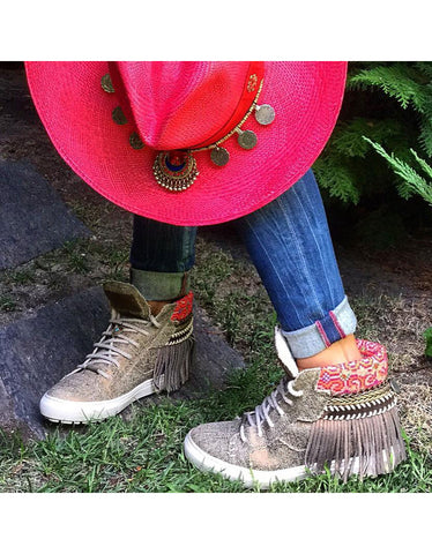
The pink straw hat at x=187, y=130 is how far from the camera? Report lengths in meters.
1.308

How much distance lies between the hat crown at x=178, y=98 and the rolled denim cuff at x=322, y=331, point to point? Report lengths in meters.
0.360

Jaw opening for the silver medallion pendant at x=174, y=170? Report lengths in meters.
0.057

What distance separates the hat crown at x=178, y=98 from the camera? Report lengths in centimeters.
127.7

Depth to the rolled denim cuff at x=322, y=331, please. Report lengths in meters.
1.426

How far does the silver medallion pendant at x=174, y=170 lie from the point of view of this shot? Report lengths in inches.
54.9

